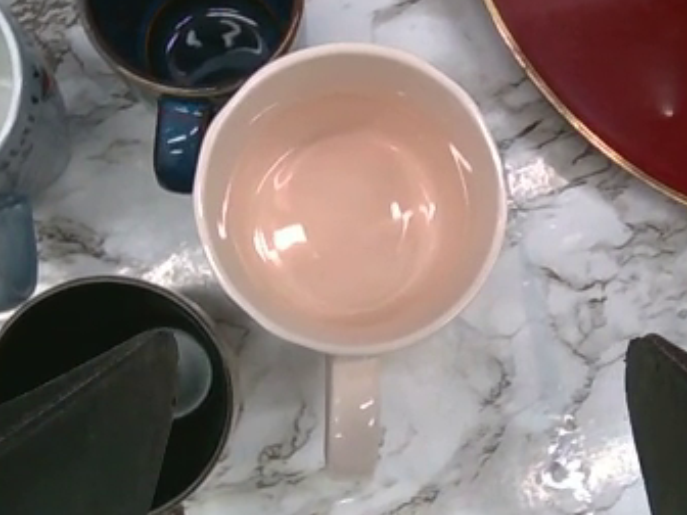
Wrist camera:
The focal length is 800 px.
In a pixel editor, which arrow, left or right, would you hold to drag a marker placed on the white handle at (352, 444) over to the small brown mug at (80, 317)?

Left

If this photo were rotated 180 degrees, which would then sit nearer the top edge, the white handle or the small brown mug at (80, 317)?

The white handle

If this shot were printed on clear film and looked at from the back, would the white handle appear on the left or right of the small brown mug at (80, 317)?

Left

